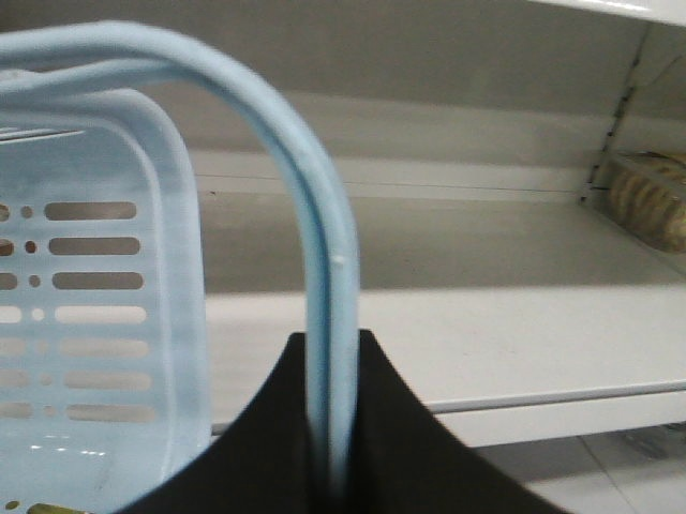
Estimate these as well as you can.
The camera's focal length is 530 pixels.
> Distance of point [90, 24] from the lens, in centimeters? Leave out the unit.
52.1
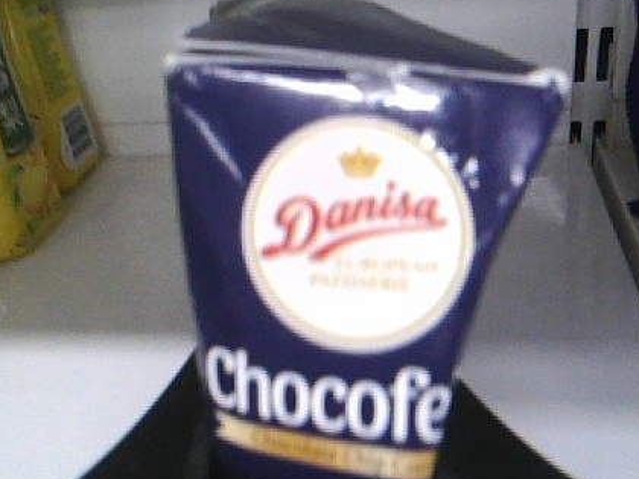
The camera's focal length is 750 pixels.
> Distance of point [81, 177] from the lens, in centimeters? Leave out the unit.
39.7
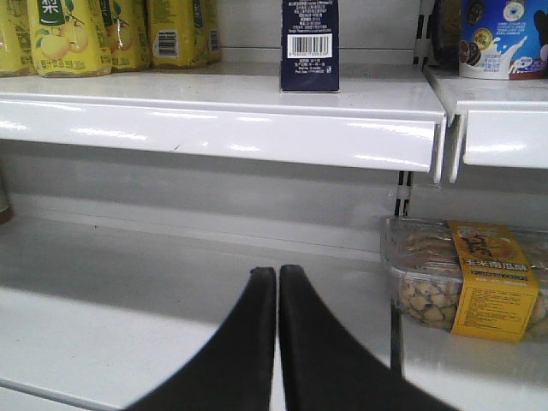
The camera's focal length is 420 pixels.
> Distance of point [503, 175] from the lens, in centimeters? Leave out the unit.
55.6
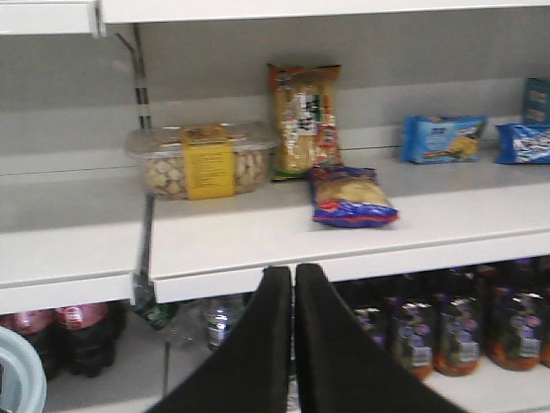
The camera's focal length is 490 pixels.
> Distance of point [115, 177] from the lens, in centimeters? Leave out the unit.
87.1
